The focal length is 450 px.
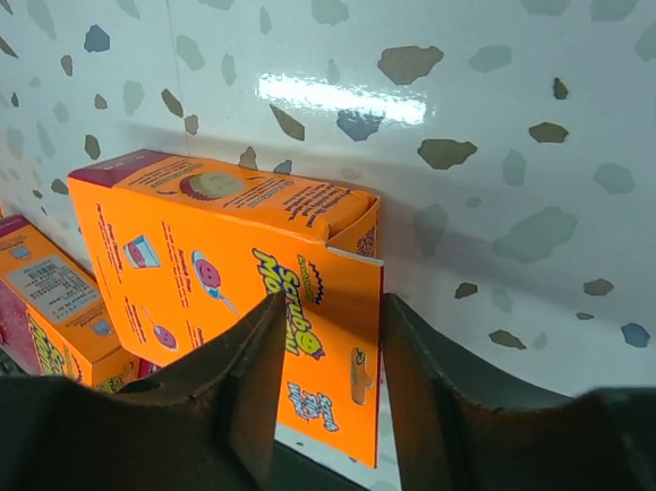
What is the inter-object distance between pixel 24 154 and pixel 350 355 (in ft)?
0.85

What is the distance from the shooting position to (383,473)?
0.25 meters

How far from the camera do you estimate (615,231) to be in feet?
0.43

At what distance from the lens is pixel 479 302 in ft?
0.55

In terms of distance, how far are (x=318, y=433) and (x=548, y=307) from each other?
10.3 cm

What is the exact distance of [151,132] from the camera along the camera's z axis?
0.21 meters

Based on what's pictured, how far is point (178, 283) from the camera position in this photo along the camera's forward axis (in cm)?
18.2

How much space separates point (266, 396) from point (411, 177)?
0.294ft

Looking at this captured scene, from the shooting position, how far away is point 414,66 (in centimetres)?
13.9

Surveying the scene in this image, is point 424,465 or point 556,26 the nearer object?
point 424,465

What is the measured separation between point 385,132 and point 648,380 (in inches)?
4.85

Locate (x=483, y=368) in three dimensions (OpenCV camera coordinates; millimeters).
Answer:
(30, 23, 84)

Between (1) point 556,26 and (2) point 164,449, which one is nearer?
(2) point 164,449

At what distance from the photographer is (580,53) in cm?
11.6

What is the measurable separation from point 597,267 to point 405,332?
0.07 m

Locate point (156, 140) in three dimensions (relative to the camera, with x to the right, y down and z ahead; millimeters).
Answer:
(-82, -50, 215)

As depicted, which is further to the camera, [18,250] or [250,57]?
[18,250]

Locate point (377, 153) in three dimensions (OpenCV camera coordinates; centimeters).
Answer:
(1.8, -3.3, 15.9)

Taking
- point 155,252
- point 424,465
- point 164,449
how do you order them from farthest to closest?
point 155,252 → point 424,465 → point 164,449

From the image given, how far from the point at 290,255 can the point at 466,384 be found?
7.9 centimetres

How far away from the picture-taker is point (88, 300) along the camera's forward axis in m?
0.30

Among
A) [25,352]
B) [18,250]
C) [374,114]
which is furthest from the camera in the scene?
[25,352]

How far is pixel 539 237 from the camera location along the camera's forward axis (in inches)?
5.65
